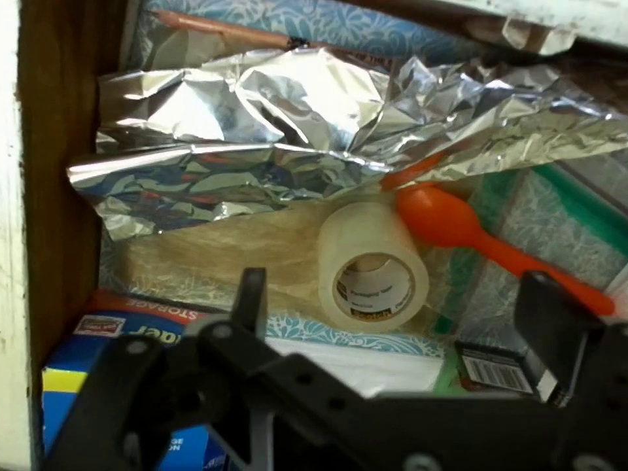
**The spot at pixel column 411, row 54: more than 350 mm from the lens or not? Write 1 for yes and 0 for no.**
0

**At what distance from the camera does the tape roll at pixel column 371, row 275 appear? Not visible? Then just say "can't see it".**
272 mm

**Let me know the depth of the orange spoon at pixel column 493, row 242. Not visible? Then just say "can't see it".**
287 mm

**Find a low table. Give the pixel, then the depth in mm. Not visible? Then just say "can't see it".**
can't see it

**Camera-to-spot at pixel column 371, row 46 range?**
243 mm

